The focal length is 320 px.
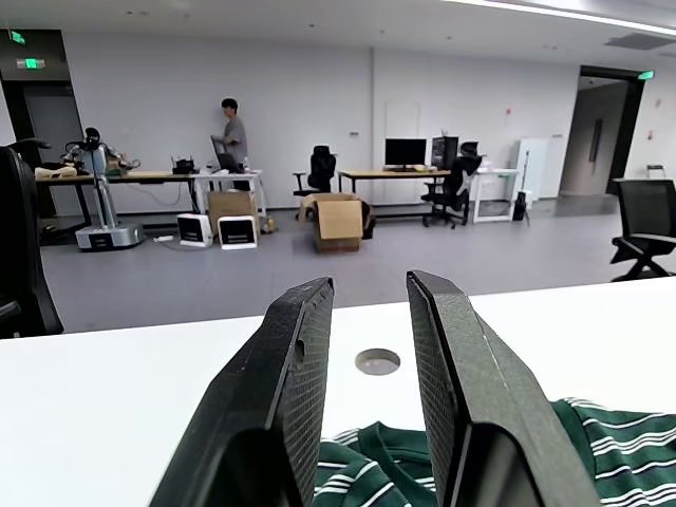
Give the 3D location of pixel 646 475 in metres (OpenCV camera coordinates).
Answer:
(0.224, 0.155, 0.235)

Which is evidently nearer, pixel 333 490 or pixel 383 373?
pixel 333 490

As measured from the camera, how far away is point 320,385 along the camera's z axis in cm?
8.0

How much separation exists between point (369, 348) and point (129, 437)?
26.4cm

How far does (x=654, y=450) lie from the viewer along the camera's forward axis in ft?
0.830

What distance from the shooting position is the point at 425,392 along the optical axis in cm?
7.6

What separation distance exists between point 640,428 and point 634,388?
86 millimetres

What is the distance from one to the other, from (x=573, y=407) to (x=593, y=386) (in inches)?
2.78

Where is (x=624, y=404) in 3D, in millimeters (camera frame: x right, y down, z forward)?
(273, 133, 317)

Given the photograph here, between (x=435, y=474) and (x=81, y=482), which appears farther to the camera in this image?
(x=81, y=482)

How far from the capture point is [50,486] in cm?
24.9

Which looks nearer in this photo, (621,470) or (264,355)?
(264,355)

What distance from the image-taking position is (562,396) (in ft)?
1.081

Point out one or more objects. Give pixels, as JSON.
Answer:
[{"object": "lit green sign", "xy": [32, 64]}]

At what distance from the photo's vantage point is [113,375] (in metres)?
0.370

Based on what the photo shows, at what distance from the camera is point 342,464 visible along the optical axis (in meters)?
0.241

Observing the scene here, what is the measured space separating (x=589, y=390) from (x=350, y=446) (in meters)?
0.263

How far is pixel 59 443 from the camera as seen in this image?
0.287 m
